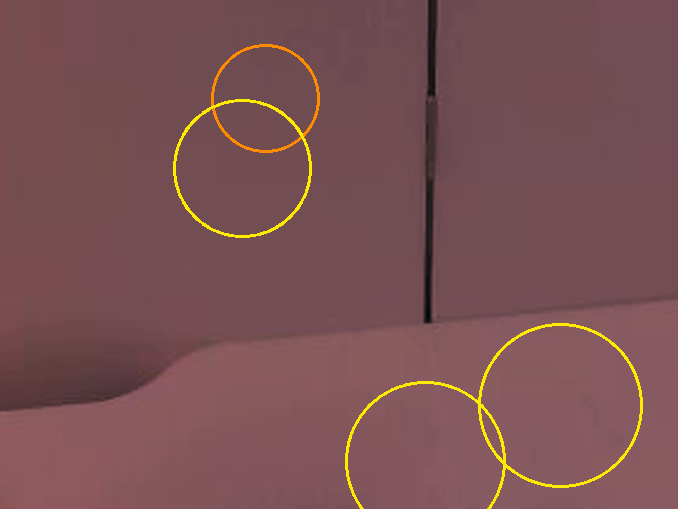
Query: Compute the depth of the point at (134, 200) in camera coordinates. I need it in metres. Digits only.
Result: 0.475
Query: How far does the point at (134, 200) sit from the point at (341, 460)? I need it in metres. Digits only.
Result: 0.109
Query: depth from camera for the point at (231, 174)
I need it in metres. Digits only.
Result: 0.470
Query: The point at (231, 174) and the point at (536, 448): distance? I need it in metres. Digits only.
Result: 0.131
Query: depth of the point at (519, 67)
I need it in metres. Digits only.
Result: 0.451
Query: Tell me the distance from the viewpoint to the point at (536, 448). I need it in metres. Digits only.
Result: 0.462
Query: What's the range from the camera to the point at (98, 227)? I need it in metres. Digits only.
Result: 0.483
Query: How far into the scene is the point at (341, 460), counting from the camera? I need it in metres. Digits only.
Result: 0.457
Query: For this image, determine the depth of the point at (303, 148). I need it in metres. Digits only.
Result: 0.465
